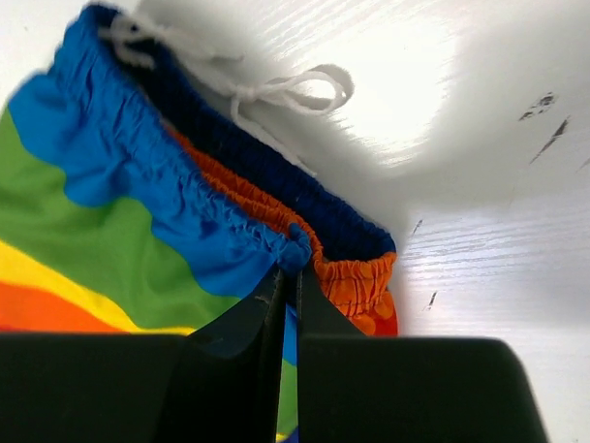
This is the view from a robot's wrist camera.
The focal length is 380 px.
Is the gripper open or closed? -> The gripper is closed, with its tips pinched together on a bit of fabric.
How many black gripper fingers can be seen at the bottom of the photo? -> There are two black gripper fingers.
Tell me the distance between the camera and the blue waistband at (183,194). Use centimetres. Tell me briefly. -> I'd say 14.8 cm.
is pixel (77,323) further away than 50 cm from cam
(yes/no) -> no
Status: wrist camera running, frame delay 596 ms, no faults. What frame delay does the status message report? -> The reported frame delay is 596 ms.
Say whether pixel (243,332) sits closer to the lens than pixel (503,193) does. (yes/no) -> yes
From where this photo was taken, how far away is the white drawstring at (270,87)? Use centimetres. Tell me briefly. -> 15.3 cm, roughly.
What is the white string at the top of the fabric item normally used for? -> It is normally pulled and tied to tighten the opening of the fabric item.
